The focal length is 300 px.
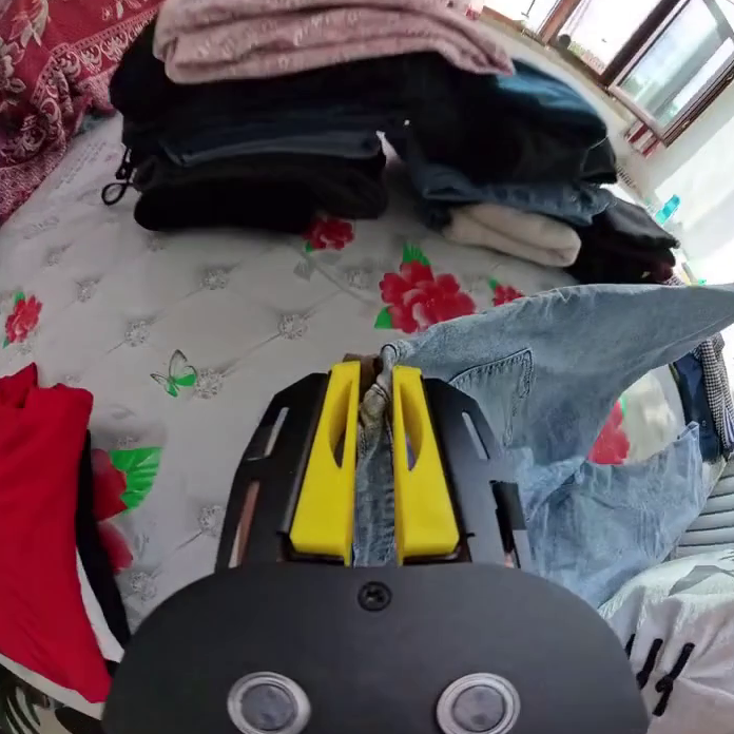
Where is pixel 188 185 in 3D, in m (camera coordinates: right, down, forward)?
(-0.225, -0.226, 0.291)

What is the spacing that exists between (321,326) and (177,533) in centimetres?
26.9

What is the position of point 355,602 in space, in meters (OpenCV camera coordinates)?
(-0.002, 0.044, 0.045)

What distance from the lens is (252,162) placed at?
29.9 centimetres

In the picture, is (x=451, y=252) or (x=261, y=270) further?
(x=451, y=252)

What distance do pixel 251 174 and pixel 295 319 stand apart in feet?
0.637

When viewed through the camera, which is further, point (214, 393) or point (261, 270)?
point (261, 270)

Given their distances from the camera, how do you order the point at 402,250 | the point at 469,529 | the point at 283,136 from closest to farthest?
the point at 469,529
the point at 283,136
the point at 402,250

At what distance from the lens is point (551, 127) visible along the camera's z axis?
242mm

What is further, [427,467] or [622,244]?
[622,244]

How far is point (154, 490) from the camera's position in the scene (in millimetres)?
232

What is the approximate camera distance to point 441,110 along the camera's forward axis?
0.274m

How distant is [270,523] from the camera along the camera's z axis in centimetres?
6.4

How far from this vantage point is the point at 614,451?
1.287 feet

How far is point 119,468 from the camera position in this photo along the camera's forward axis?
227 mm

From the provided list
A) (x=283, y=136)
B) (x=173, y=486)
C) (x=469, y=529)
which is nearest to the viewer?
(x=469, y=529)

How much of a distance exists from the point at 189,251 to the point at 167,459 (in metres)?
0.254

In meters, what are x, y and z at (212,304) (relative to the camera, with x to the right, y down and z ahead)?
(-0.179, -0.072, 0.314)

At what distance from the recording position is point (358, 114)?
11.32 inches

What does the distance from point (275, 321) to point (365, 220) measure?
218 mm

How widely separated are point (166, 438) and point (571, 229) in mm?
654

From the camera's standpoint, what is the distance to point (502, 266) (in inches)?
18.46

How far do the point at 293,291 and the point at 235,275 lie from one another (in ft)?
0.249
